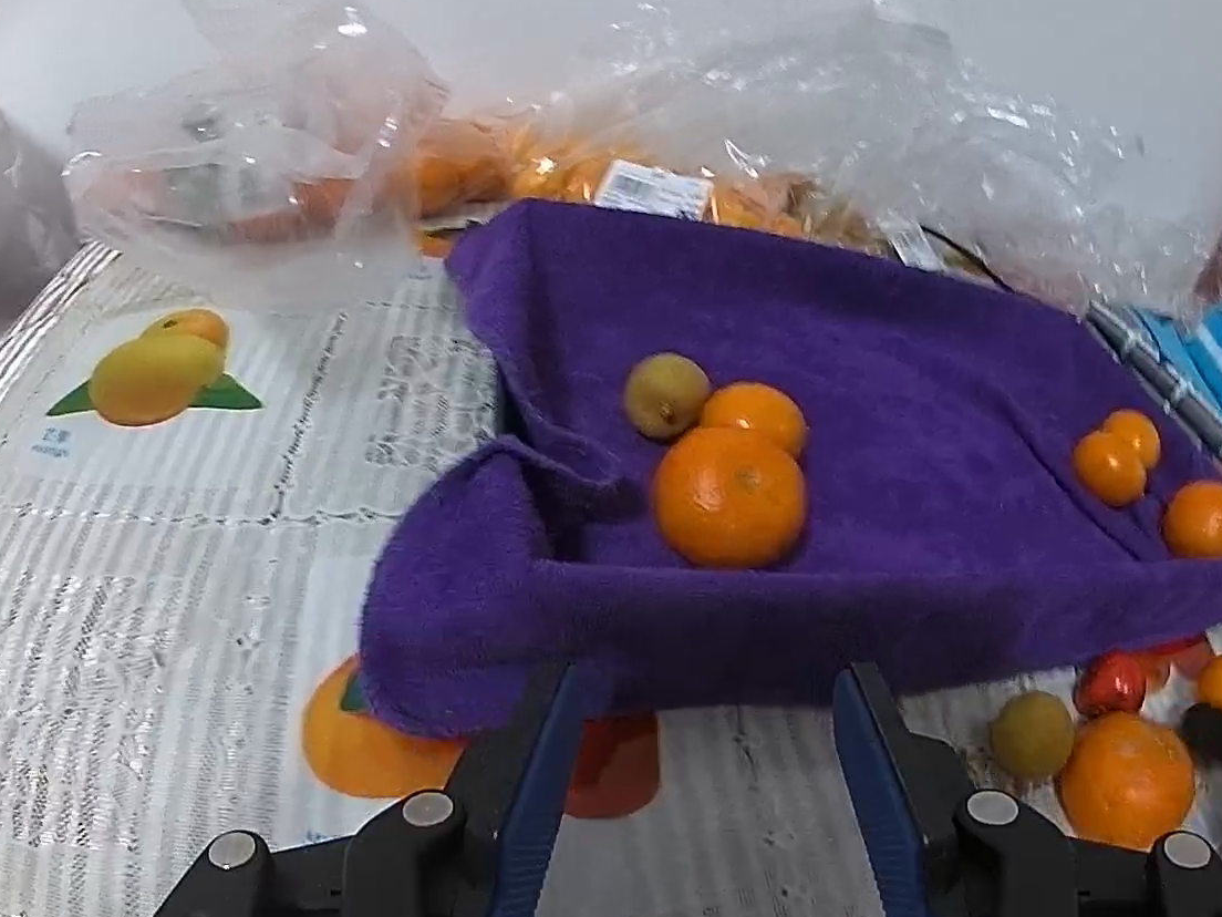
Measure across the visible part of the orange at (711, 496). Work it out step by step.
Real size ≈ 4.0 cm
Opposite edges: (652, 496), (805, 496)
Apparent size = 805 − 652 = 153 px
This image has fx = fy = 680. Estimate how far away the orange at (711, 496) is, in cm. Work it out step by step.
Distance from the camera = focal length × real size ÷ apparent size = 680 × 4.0 ÷ 153 = 17.8 cm
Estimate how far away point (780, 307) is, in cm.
31.0
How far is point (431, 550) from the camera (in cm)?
13.1
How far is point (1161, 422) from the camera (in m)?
0.305
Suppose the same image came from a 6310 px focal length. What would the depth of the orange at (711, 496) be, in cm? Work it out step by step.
Distance from the camera = focal length × real size ÷ apparent size = 6310 × 4.0 ÷ 153 = 165.0 cm
